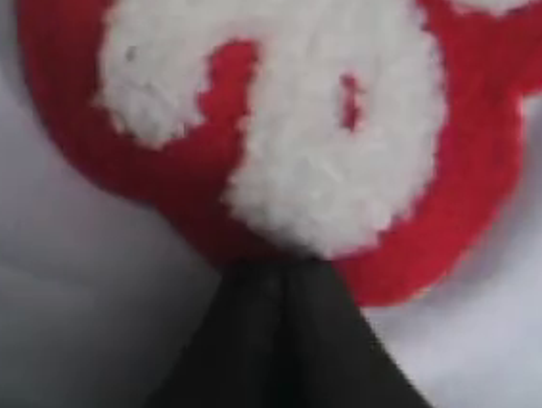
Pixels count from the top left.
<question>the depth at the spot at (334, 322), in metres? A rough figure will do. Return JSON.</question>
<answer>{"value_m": 0.10}</answer>
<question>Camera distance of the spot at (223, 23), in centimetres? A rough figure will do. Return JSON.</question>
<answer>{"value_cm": 12}</answer>
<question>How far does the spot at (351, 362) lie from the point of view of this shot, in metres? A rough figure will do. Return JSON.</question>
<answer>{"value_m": 0.09}</answer>
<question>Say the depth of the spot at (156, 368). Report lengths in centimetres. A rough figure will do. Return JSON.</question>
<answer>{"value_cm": 13}</answer>
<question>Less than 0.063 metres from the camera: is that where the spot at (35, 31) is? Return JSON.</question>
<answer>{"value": false}</answer>
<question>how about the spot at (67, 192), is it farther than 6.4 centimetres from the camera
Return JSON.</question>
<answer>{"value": true}</answer>
